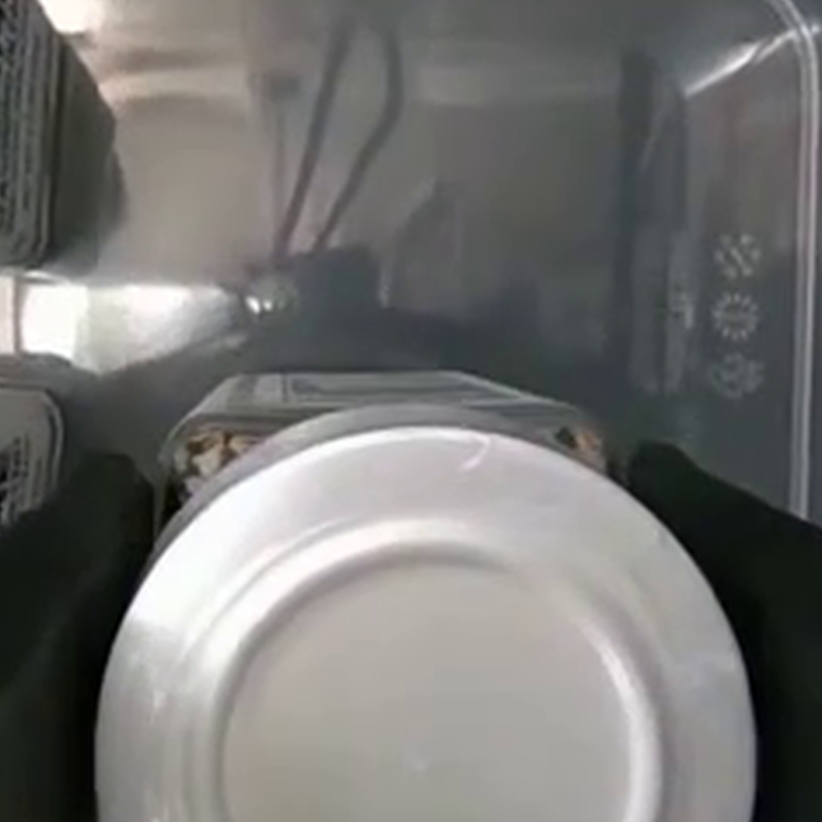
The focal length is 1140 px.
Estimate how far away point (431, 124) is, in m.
0.185
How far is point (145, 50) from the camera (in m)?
0.185
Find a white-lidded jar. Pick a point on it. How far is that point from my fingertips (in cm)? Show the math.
Where the fingertips would meet: pixel (381, 509), depth ~ 11.0 cm
White-lidded jar: pixel (424, 687), depth ~ 7.3 cm
Forward = object depth - fingertip depth = 7.3 - 11.0 = -3.7 cm
Right of the fingertips ~ -0.1 cm
Down from the fingertips ~ 0.5 cm
Straight-line distance = sqrt(forward**2 + right**2 + down**2) = sqrt((-3.7)**2 + (-0.1)**2 + 0.5**2) = 3.7 cm
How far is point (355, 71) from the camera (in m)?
0.185
